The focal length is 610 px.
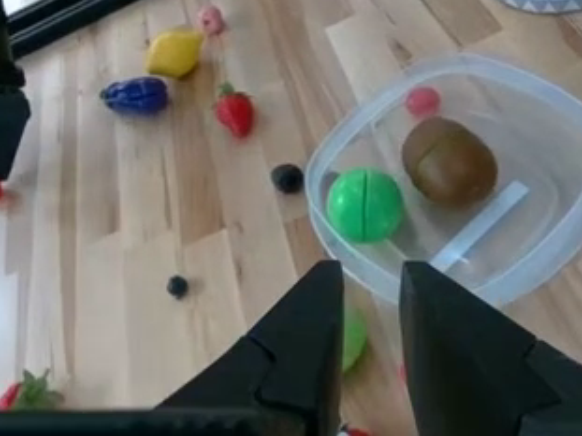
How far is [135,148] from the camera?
0.560 m

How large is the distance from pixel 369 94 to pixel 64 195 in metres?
0.291

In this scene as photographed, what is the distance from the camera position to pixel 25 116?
534 millimetres

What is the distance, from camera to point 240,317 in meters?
0.422

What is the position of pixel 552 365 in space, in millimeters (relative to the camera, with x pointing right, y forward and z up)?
(30, 67, -17)

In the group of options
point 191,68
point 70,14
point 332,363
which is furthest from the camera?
point 70,14

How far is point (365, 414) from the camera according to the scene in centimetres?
35.3

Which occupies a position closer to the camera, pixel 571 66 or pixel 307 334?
pixel 307 334

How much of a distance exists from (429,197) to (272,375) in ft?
1.114

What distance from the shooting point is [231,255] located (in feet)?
1.486

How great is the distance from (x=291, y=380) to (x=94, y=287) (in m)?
0.451

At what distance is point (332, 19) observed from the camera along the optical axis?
56.0cm

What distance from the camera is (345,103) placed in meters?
0.494

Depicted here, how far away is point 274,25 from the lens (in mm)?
587

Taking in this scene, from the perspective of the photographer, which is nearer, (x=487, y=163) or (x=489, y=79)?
(x=487, y=163)

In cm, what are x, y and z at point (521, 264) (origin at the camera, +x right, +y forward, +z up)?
(13.9, 36.0, -2.8)

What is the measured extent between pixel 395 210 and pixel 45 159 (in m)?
0.379

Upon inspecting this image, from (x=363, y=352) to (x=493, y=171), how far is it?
14.1cm

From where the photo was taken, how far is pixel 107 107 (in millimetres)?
611

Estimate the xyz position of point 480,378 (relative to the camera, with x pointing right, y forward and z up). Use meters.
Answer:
(0.021, 0.067, -0.018)

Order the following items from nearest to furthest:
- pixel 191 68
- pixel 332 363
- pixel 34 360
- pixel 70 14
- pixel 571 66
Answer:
pixel 332 363
pixel 571 66
pixel 34 360
pixel 191 68
pixel 70 14

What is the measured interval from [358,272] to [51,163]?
348mm

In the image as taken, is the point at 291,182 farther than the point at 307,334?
Yes
